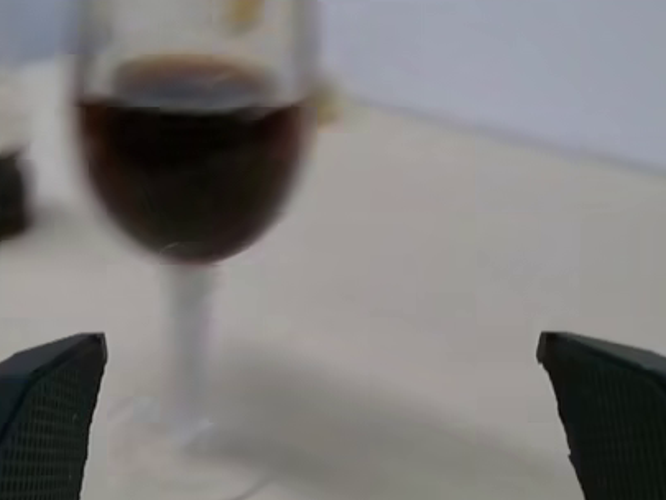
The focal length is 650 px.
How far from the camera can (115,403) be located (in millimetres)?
240

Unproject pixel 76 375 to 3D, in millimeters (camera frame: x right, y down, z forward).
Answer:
(-35, 17, 85)

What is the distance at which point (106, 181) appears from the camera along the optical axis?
17.6 cm

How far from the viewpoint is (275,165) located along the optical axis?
183mm

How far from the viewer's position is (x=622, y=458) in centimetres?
8.4

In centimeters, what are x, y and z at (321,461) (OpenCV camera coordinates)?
(-0.4, 7.7, 23.3)

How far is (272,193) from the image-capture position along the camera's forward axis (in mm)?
189

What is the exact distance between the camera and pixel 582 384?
9.5cm

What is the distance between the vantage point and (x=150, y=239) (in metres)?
0.185

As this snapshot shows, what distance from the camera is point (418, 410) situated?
26.3 centimetres

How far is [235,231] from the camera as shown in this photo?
0.187 m

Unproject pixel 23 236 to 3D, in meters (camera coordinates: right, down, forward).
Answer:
(-0.173, -0.008, 0.346)
